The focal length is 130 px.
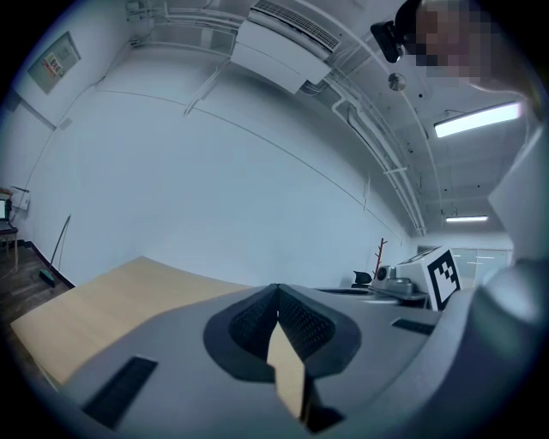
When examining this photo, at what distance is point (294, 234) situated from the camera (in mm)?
1244

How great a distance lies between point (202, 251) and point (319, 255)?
3.829 feet

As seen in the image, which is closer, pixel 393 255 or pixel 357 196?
pixel 357 196

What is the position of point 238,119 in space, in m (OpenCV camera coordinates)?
(-0.349, -0.954, 1.034)

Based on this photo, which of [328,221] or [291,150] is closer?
[291,150]

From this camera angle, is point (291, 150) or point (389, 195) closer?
point (291, 150)

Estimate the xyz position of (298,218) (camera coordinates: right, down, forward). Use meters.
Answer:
(0.233, -0.010, 1.266)

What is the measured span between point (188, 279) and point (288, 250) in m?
0.874

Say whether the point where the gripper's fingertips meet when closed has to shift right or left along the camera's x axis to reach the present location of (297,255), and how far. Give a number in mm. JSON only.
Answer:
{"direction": "right", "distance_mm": 218}

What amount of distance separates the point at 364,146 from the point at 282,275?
2596 millimetres

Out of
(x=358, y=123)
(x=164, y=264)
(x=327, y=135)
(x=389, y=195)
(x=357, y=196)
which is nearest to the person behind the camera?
(x=164, y=264)

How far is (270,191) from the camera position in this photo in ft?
3.785

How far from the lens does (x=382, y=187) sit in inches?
84.02

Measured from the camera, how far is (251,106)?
3.589 feet

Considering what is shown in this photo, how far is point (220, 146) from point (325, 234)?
1390 mm

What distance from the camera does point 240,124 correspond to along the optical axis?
3.428ft

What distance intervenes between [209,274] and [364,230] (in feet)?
6.978

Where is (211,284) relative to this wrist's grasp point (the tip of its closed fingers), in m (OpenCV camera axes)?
(-0.468, 0.422, 0.722)

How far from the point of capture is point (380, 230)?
79.93 inches

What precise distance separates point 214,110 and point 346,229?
2023mm

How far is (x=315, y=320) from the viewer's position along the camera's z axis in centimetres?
6.5

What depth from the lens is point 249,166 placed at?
1.078 meters

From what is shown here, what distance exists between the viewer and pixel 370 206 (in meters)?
1.872

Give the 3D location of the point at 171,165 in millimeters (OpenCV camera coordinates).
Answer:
(-807, -428, 819)

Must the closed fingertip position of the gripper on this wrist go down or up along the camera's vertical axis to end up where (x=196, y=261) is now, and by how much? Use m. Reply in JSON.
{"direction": "down", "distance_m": 0.281}

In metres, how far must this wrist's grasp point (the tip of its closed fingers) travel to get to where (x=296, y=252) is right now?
1.190

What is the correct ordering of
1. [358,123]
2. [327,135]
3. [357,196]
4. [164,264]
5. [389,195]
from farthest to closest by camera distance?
[389,195] → [357,196] → [327,135] → [358,123] → [164,264]
